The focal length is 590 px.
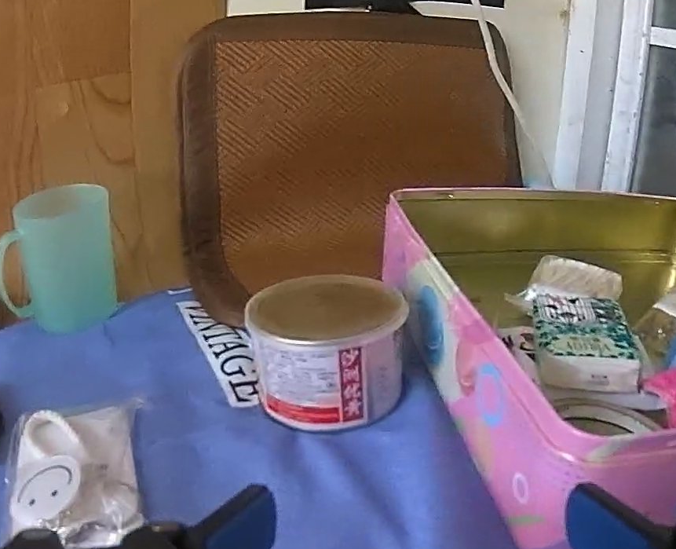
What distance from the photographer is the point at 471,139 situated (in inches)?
23.33

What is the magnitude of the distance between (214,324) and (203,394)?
93 millimetres

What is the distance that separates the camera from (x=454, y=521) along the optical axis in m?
0.226

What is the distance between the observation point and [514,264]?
0.472 m

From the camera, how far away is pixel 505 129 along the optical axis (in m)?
0.608

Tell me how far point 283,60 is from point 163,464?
1.194 ft

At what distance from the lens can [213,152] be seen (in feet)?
1.637

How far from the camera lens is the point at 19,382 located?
34.7 centimetres

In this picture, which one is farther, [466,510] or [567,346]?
[567,346]

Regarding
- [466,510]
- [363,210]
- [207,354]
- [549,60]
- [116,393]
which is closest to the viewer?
[466,510]

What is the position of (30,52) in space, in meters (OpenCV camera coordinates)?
(-0.267, -0.195, 0.425)

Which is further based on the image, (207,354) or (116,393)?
(207,354)

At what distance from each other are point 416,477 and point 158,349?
0.673 ft

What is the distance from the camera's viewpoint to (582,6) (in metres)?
0.604

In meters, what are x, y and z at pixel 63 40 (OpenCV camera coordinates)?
(-0.239, -0.204, 0.434)

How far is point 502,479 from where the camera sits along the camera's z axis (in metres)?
0.227

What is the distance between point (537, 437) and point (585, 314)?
0.146 meters

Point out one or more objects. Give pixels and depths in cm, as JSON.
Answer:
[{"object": "pink tin", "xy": [573, 439], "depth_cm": 18.1}, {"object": "mint mug", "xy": [59, 258], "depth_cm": 40.3}, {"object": "green tissue pack", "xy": [585, 333], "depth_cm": 29.7}, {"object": "round lidded can", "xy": [330, 360], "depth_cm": 27.5}]
